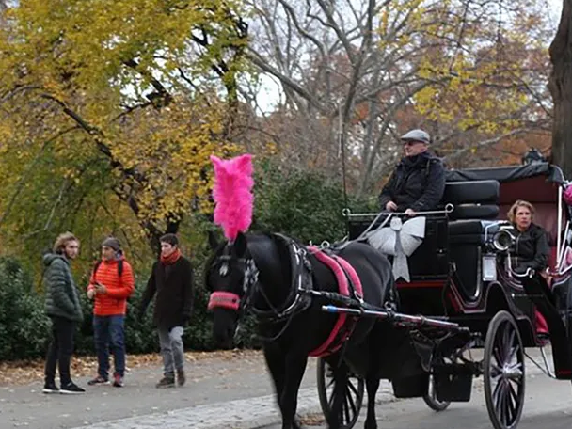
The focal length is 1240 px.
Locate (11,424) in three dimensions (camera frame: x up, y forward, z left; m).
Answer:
(-1.99, 11.70, 2.60)

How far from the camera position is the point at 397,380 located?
1063cm

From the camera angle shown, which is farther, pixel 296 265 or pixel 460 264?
pixel 460 264

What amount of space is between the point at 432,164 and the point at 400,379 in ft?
6.44

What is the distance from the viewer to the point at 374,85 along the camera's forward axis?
36.5 meters

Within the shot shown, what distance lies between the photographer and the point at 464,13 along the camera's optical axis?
2498cm

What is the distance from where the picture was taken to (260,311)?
8700 millimetres

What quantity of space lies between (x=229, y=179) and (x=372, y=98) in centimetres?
2796

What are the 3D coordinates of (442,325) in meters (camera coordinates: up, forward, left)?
(-0.95, 10.65, -1.35)

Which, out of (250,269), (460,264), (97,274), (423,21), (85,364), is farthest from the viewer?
(423,21)

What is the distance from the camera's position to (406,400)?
13853 mm

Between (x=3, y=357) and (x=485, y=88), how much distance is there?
2214cm

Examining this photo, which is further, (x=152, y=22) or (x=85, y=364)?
(x=152, y=22)

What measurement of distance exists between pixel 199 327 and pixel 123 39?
25.0 feet

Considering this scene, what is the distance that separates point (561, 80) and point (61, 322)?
38.5 feet

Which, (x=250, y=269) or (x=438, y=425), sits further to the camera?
(x=438, y=425)

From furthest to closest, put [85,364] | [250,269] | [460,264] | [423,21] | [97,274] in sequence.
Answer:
[423,21] > [85,364] > [97,274] > [460,264] > [250,269]

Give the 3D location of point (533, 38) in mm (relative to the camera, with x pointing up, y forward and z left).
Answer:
(5175, 36334, -7273)

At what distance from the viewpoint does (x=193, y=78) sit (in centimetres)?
2608

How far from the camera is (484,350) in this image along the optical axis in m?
10.6

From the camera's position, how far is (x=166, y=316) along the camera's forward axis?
48.5 ft

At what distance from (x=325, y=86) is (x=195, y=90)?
1341 centimetres

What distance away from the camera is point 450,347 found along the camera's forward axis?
1119 centimetres
